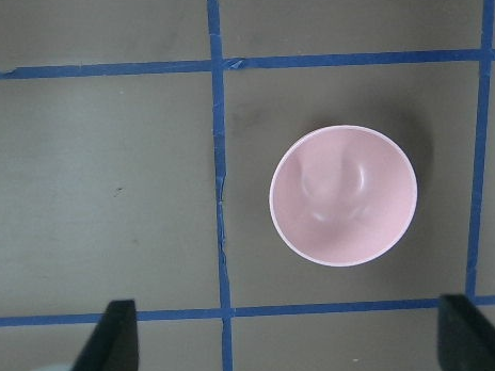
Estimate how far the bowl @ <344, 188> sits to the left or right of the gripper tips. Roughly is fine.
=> 7 centimetres right
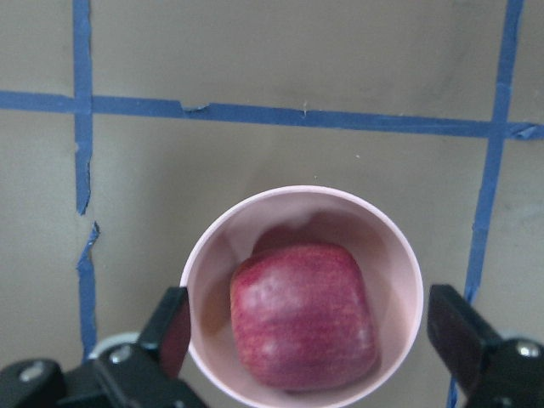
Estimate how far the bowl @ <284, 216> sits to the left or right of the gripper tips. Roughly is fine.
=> 1 centimetre left
